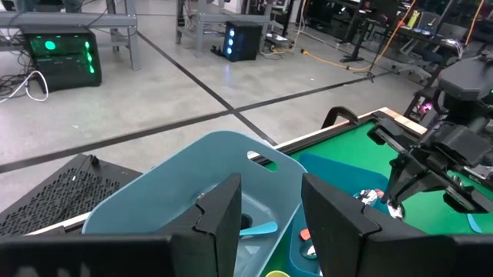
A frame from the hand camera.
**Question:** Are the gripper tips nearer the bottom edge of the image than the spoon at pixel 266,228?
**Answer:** no

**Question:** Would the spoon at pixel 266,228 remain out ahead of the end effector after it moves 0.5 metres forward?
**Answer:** no

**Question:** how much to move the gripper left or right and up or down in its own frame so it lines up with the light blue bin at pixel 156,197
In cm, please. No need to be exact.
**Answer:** left 14 centimetres and down 14 centimetres

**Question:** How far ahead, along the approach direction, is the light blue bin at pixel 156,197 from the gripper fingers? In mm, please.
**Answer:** 201 millimetres

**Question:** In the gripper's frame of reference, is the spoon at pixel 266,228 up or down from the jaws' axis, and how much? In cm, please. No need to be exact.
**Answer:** down 21 centimetres

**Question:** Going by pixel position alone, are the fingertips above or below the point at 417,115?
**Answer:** below

